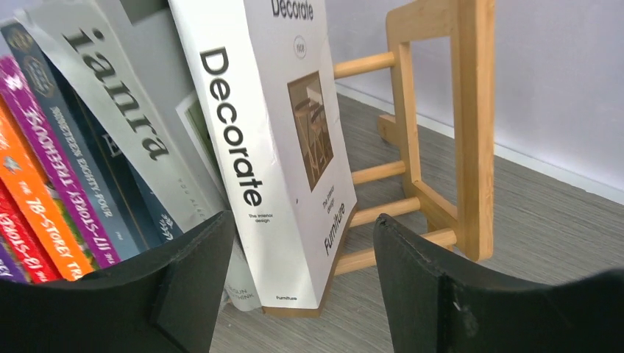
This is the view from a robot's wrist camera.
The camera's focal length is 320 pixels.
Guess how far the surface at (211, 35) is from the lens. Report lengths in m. 0.155 metres
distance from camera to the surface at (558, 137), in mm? 369 millimetres
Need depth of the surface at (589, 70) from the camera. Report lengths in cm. 29.3 centimetres
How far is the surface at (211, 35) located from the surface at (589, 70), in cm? 33.9 centimetres
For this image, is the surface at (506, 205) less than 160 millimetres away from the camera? no
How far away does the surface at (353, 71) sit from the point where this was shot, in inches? 12.2 inches
